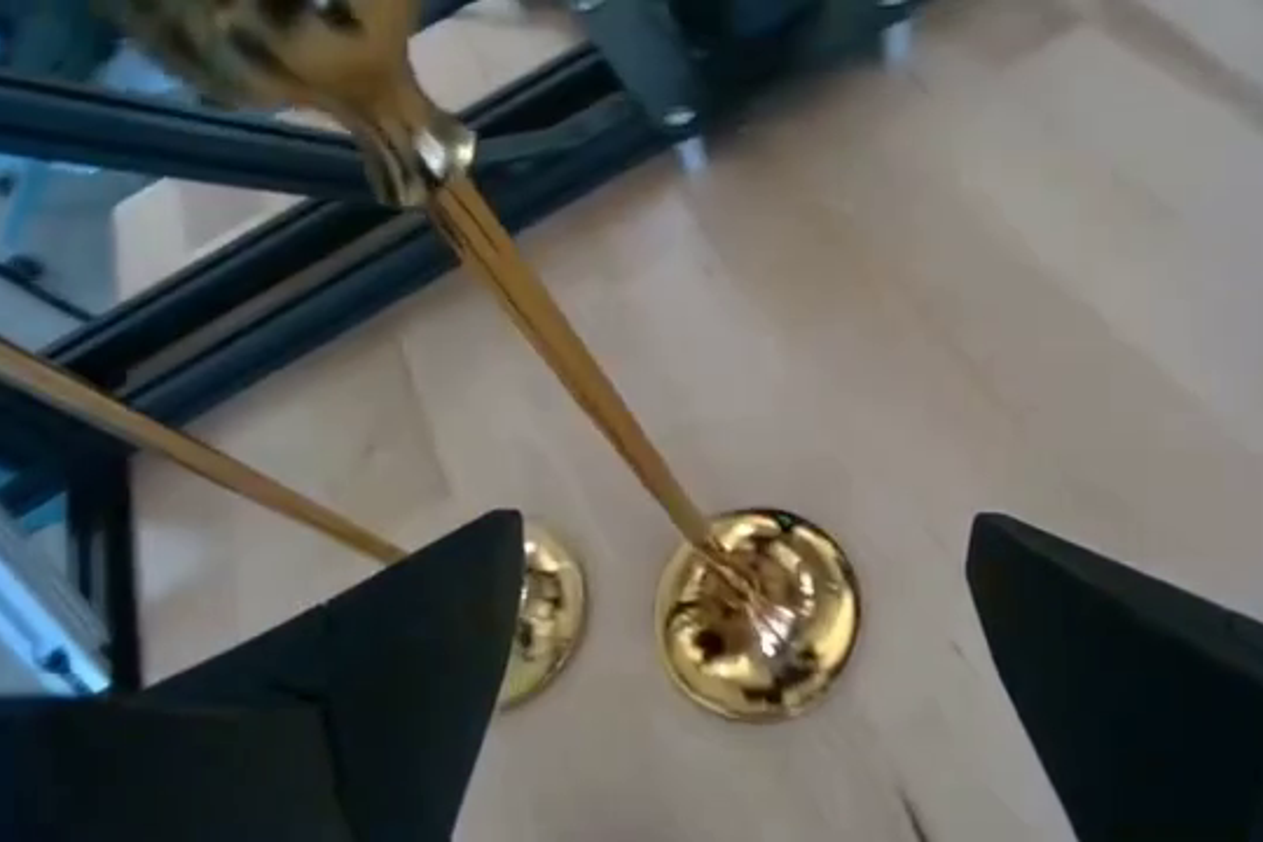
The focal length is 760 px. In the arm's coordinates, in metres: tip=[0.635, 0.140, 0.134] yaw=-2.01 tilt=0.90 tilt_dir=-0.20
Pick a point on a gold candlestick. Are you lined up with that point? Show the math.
Gold candlestick: pixel (758, 597)
Spot straight below the gripper: (853, 702)
Offset right in the image: about -0.025 m
Offset up in the image: about 0.030 m
Image right, in the arm's axes = (cos(yaw), sin(yaw)) = (cos(-2.01), sin(-2.01)) = (-0.425, -0.905)
Image up, in the arm's axes = (-sin(yaw), cos(yaw)) = (0.905, -0.425)
Move = offset right * image right + offset up * image up = -0.025 * (-0.425, -0.905) + 0.030 * (0.905, -0.425) = (0.038, 0.010) m
Target = tip + move = (0.635, 0.140) + (0.038, 0.010) = (0.673, 0.150) m
Length of the move = sqrt(0.038^2 + 0.010^2) = 0.039 m
Lined up (within 0.02 m)? 0.039 >= 0.02, so no
